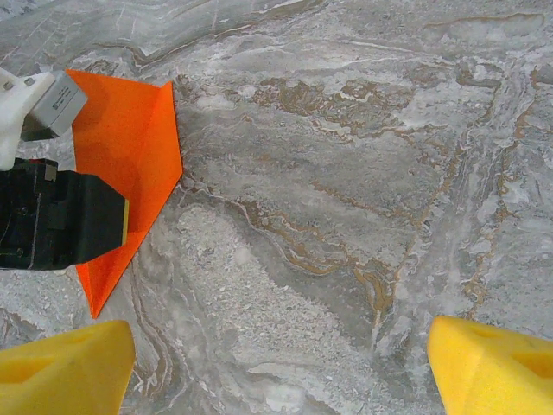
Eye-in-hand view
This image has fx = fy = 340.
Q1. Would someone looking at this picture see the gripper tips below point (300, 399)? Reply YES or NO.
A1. NO

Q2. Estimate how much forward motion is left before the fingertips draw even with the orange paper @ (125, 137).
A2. 8.4 inches

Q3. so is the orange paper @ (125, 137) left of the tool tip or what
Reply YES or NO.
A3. YES

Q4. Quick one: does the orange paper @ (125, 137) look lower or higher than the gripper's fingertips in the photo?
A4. higher

